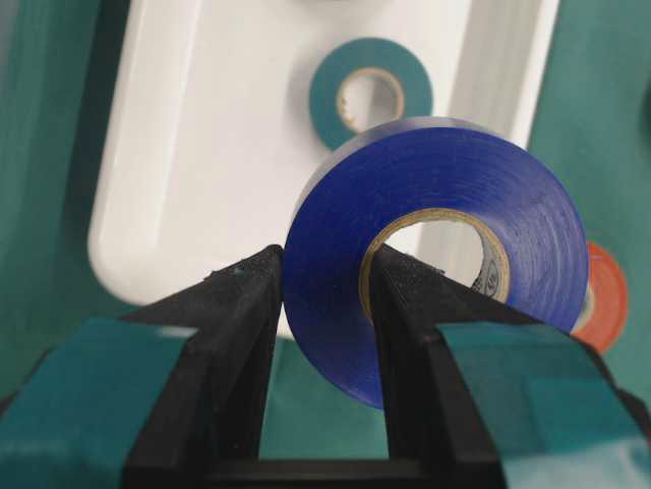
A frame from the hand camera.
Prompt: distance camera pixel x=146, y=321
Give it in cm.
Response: Depth: 10.2 centimeters.

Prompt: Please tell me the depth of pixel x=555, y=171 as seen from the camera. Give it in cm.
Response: 38.2 centimeters or so.

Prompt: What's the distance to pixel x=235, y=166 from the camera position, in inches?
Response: I'd estimate 15.3 inches.

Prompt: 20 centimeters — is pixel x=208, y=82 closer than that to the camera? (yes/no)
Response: No

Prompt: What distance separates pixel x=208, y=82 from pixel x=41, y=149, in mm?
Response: approx 110 millimeters

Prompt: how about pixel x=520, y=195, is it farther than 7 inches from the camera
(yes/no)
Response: No

